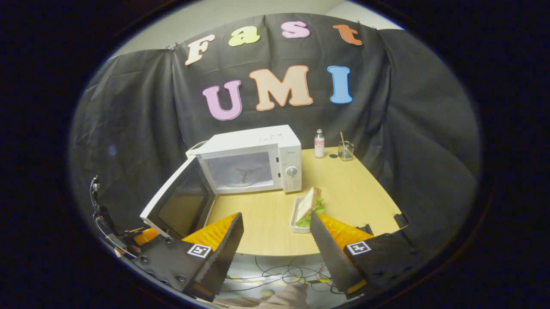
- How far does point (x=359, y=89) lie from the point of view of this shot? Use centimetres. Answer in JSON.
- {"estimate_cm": 65.9}
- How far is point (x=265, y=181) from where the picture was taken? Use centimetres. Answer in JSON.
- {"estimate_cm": 59.9}
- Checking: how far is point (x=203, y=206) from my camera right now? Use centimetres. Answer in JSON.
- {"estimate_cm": 46.0}
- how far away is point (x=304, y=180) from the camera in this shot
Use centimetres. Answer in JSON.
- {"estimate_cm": 64.6}
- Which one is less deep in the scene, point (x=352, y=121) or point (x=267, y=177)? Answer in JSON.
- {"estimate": "point (x=267, y=177)"}
